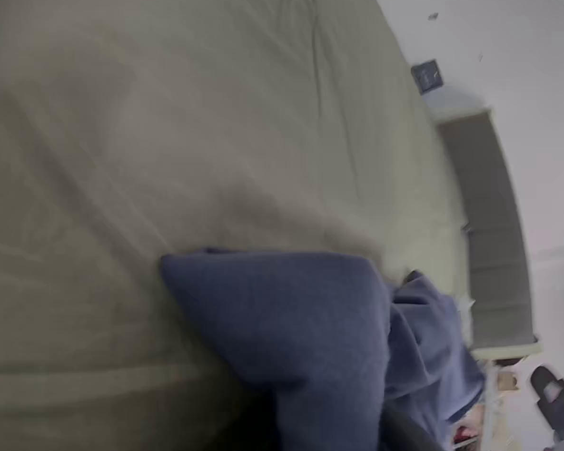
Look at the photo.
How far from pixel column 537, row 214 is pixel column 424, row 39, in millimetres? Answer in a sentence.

The distance from pixel column 424, row 39 to pixel column 537, row 214 is 1084 millimetres.

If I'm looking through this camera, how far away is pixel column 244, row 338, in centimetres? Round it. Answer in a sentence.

From where the picture was taken, pixel column 244, row 338 is about 7 centimetres away.

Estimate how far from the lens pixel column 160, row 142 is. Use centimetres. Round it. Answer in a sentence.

Relative to the camera, pixel column 160, row 142 sits at a depth of 8 centimetres.

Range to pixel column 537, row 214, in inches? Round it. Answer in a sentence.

The distance between the lens and pixel column 537, row 214 is 40 inches.

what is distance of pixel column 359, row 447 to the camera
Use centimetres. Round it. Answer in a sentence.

Measured from the camera, pixel column 359, row 447 is 5 centimetres away.

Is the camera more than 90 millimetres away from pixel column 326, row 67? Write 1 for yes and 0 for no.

1

